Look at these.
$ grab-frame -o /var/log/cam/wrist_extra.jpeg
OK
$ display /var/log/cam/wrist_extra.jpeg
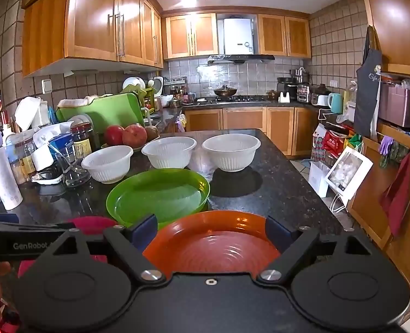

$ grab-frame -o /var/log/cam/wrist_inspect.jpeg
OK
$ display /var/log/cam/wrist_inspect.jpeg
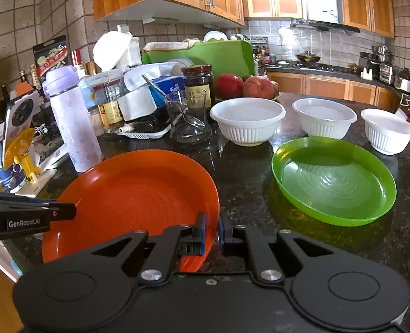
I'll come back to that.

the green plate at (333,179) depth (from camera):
0.236 m
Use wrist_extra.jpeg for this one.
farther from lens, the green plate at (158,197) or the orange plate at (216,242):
The green plate
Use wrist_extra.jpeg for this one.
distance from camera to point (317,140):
2.254 m
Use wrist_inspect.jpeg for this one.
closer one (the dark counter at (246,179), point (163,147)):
The dark counter at (246,179)
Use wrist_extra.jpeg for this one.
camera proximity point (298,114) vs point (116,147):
Point (116,147)
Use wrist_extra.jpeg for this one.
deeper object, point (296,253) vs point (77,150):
Point (77,150)
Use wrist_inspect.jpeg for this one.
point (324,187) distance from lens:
0.228 m
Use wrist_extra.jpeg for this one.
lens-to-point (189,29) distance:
2.317 m
